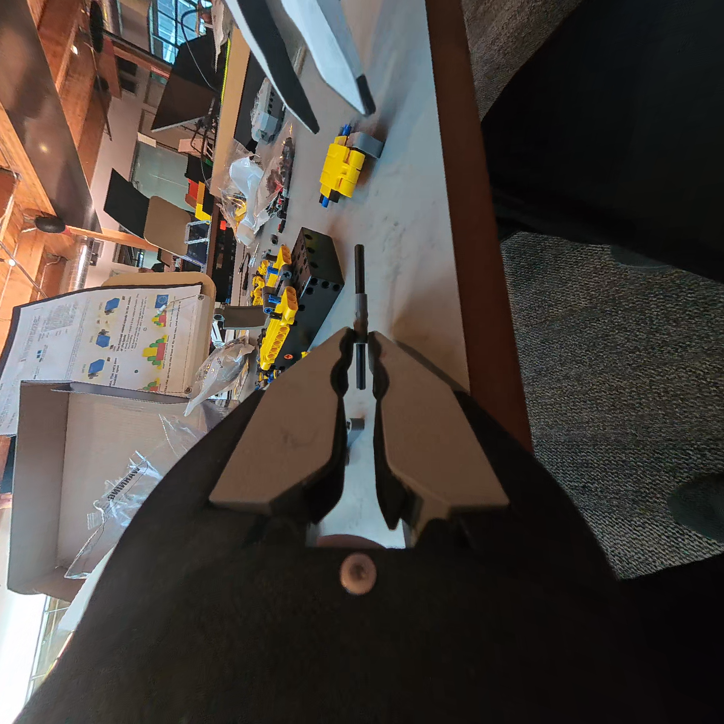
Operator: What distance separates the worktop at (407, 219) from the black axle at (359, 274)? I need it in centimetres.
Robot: 3.8cm or so.
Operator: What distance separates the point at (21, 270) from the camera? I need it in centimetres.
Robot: 486.7cm.
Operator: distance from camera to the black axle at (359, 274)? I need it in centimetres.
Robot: Close to 14.4cm.
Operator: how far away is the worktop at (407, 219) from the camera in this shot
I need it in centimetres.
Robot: It's 15.0cm away.
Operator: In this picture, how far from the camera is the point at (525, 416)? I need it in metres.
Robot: Around 0.115m.
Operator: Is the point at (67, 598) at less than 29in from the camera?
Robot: yes
